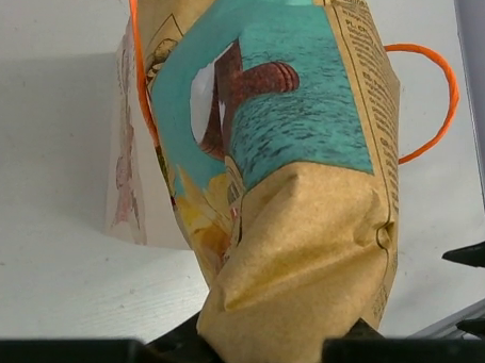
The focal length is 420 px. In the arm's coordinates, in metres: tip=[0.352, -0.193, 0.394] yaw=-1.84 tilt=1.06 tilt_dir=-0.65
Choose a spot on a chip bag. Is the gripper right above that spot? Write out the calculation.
Chip bag: pixel (311, 231)
Spot straight below the gripper: (112, 255)
Gap right in the picture: about -0.025 m (measured in the arm's xy plane; from this camera angle, the point appears right of the landing spot)
Gap up in the picture: about 0.012 m
Picture right, in the arm's axes = (cos(yaw), sin(yaw)) = (cos(-1.84), sin(-1.84)) = (-0.266, -0.964)
Picture up, in the arm's axes = (-sin(yaw), cos(yaw)) = (0.964, -0.266)
Move = gap right * picture right + gap up * picture up = -0.025 * (-0.266, -0.964) + 0.012 * (0.964, -0.266) = (0.018, 0.021) m
New position = tip + move = (0.352, -0.193) + (0.018, 0.021) = (0.370, -0.172) m
Distance to move = sqrt(0.018^2 + 0.021^2) = 0.028 m
Lined up (within 0.02 m)? 0.028 >= 0.02, so no
